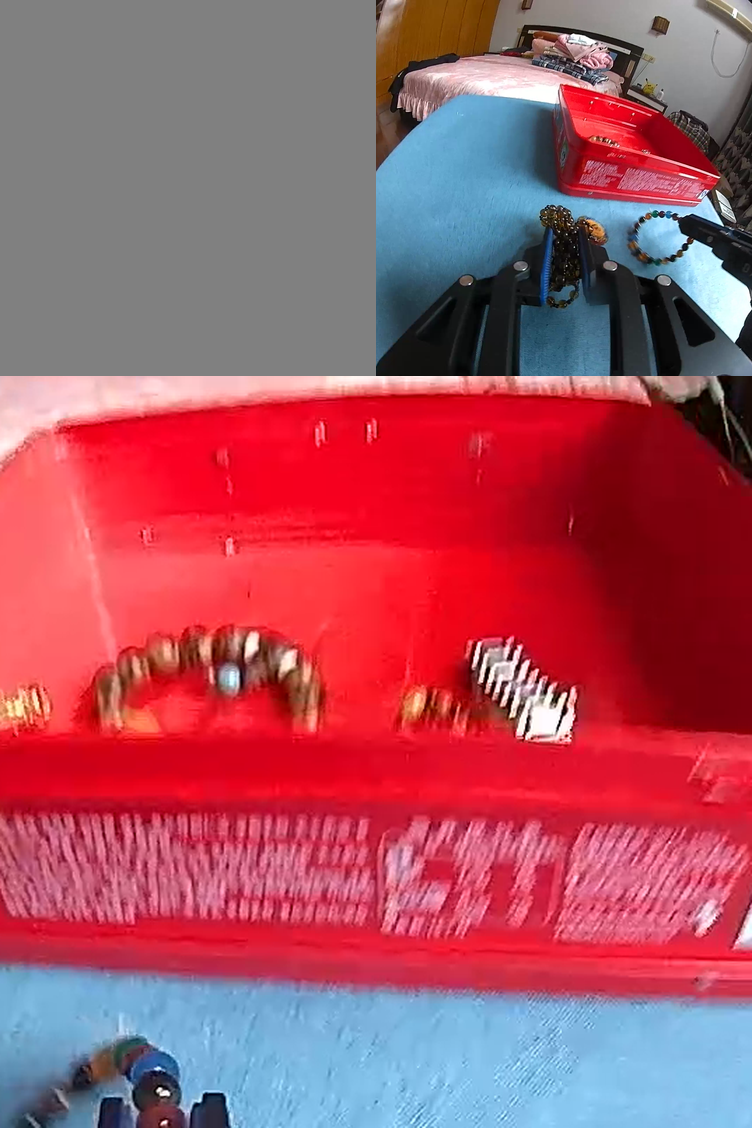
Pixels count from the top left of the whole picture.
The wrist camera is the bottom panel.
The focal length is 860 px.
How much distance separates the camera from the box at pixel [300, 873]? 6.3 inches
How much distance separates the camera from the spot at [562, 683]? 10.9 inches
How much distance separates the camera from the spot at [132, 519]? 13.9 inches
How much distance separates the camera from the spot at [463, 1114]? 6.2 inches
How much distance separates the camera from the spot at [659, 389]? 61.3 inches
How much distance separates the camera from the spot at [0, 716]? 10.1 inches
